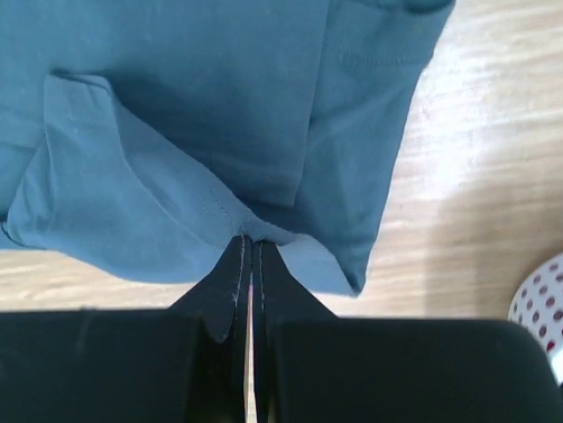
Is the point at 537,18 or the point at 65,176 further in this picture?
the point at 65,176

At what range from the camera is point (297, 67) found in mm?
236

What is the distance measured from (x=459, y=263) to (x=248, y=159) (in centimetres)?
14.8

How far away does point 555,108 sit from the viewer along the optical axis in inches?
9.36

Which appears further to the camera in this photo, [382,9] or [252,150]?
[252,150]

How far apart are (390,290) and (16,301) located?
276 millimetres

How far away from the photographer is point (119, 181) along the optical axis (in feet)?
0.772

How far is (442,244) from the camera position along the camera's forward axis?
10.96 inches

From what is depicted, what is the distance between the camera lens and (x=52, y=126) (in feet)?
0.788

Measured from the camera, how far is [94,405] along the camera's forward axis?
0.100 feet

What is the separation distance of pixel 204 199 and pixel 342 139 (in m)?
0.089

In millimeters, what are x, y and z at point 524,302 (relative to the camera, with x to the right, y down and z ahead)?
(146, 54, 271)

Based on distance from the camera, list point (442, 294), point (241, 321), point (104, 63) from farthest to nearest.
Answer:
point (442, 294) → point (104, 63) → point (241, 321)

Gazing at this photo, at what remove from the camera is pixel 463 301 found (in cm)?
29.6

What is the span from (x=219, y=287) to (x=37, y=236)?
0.692 ft

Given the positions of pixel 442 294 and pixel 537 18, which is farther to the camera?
pixel 442 294

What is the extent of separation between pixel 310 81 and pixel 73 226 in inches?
6.25

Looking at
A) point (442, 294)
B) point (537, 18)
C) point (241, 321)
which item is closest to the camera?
point (241, 321)

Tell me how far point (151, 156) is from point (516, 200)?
0.210 metres

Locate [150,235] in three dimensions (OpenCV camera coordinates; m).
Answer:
(-0.072, 0.013, 0.240)

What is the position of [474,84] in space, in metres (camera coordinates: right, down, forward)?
(0.103, -0.068, 0.235)

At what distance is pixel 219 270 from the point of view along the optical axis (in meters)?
0.107

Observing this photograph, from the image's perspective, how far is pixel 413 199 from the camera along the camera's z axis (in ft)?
0.875
